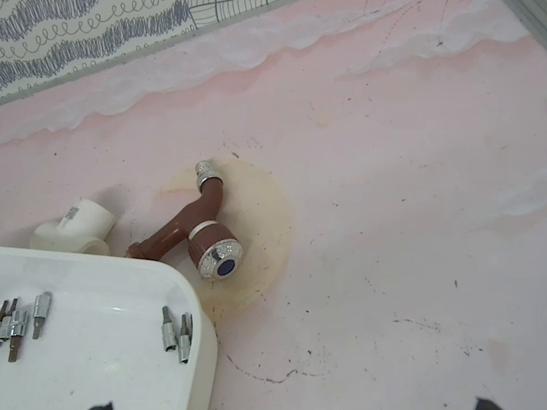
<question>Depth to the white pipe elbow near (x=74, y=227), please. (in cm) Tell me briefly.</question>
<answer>32.8 centimetres from the camera.</answer>
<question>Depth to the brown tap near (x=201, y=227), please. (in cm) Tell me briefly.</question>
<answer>30.1 centimetres from the camera.</answer>
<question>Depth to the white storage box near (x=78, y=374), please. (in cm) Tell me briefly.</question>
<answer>29.9 centimetres from the camera.</answer>
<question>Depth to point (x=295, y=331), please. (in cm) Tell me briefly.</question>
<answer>28.1 centimetres from the camera.</answer>
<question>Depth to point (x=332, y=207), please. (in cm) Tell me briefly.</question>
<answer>32.2 centimetres from the camera.</answer>
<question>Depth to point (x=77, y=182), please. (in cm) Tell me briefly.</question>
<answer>40.3 centimetres from the camera.</answer>
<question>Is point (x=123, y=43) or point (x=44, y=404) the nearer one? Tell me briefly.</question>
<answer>Point (x=44, y=404) is nearer the lens.</answer>
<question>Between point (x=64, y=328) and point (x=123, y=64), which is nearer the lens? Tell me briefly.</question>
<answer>Point (x=64, y=328) is the nearer one.</answer>
